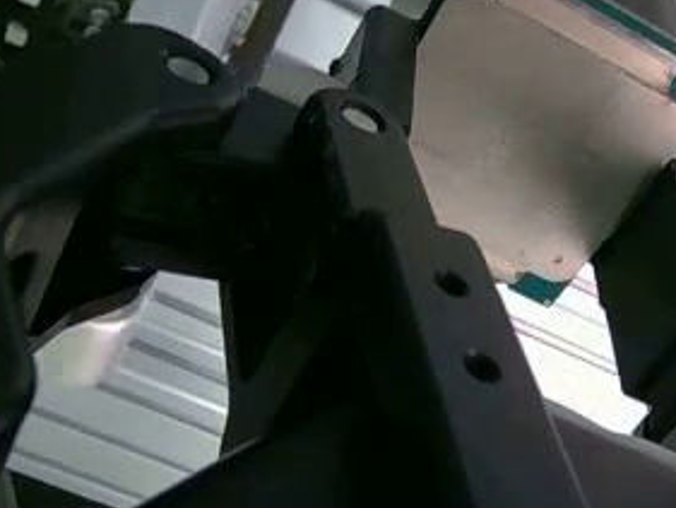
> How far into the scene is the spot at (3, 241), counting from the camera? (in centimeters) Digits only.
7.7
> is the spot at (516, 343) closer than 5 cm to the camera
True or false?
False.
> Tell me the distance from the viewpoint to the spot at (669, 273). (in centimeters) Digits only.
13.1
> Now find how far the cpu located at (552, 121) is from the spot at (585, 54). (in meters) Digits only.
0.012
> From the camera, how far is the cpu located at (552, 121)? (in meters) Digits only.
0.138
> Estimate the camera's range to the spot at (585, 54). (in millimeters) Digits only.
131
